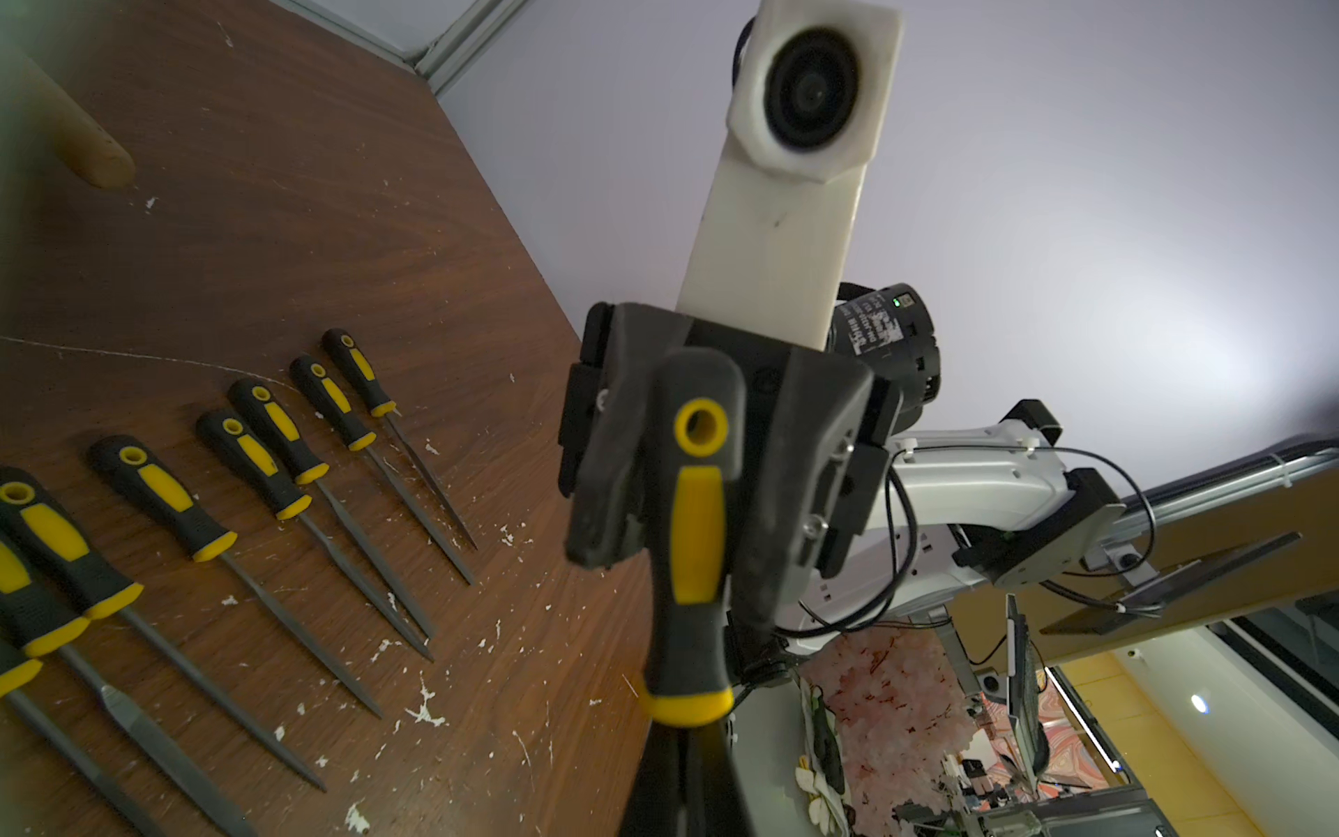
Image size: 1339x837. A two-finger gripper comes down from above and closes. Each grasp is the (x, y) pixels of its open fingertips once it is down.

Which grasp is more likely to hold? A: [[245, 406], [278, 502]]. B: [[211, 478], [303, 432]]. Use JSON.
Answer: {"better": "B", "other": "too_narrow"}

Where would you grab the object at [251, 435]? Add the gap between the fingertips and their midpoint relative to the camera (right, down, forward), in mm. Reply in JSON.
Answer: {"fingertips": [[208, 478], [303, 431]], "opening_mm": 56, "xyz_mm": [-224, -1, 257]}

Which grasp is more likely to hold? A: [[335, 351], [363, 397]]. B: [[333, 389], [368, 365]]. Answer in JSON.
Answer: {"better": "B", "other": "too_narrow"}

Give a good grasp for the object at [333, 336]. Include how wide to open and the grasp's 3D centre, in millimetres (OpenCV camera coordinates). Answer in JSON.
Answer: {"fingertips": [[305, 321], [397, 431]], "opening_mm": 86, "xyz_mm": [-220, -49, 327]}

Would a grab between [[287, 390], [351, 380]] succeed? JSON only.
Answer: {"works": false, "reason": "blocked"}

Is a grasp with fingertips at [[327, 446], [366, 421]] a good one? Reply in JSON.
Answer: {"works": true}

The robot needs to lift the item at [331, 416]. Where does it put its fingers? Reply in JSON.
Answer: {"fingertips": [[324, 452], [384, 435]]}

